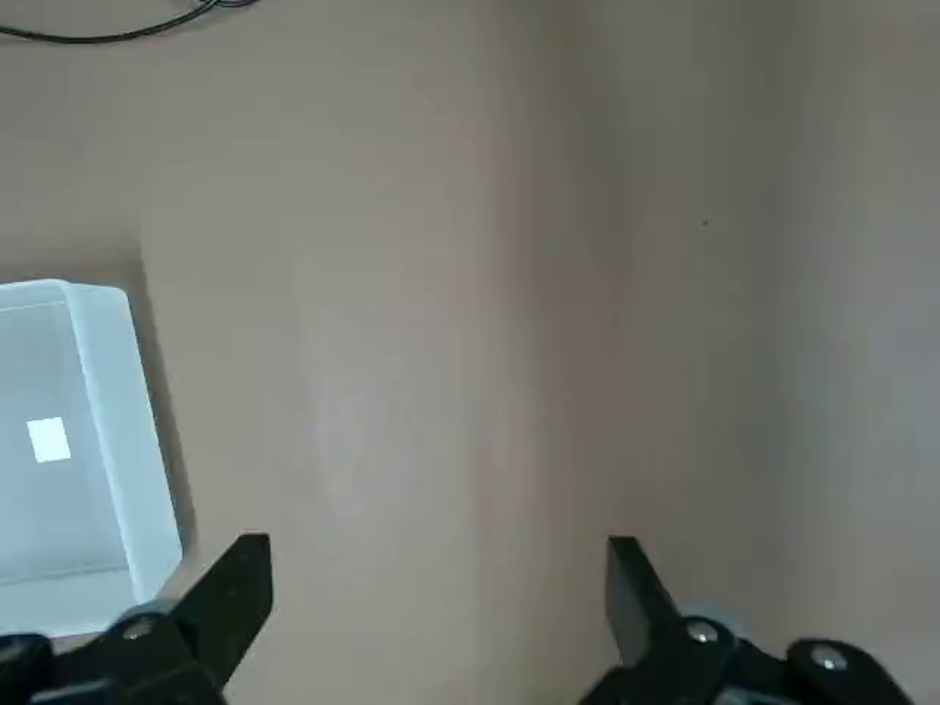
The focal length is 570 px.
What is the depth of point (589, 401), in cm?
60.6
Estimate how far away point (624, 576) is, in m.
0.120
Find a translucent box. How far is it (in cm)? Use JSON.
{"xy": [90, 547], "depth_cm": 60.7}
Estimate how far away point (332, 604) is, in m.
0.630
